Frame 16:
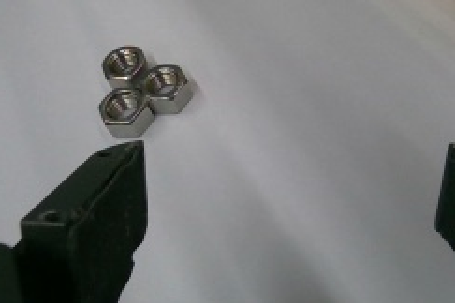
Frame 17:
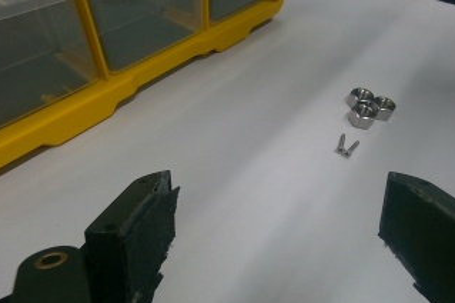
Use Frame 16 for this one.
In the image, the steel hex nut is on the left.
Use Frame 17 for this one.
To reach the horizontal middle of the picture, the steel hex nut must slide left.
